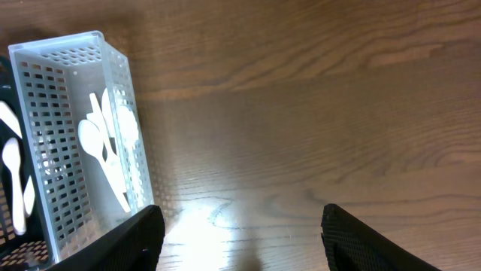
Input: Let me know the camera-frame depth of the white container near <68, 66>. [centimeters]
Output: 38.6
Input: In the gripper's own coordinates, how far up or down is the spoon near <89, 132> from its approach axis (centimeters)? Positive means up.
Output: -9.0
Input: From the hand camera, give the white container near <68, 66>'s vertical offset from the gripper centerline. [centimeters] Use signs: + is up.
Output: 0.9
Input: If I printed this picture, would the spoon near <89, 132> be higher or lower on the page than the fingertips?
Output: higher
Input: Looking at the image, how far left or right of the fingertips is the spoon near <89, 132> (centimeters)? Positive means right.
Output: -24.5
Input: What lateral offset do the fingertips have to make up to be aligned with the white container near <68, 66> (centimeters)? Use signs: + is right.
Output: -27.4
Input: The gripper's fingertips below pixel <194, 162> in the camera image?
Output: yes
